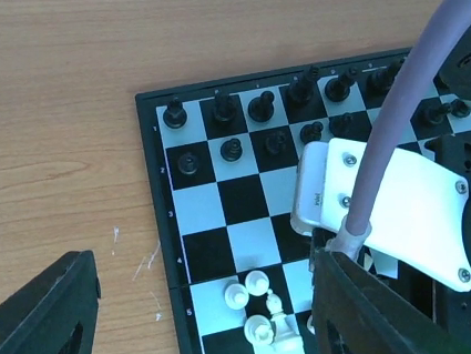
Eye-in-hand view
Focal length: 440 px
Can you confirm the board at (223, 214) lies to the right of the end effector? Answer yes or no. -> Yes
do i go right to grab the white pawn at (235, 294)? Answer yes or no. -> Yes
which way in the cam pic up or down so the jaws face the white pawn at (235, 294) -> down
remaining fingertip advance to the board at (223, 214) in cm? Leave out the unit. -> 17.7
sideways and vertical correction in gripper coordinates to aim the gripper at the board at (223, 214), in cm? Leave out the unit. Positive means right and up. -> 1.2, -11.5
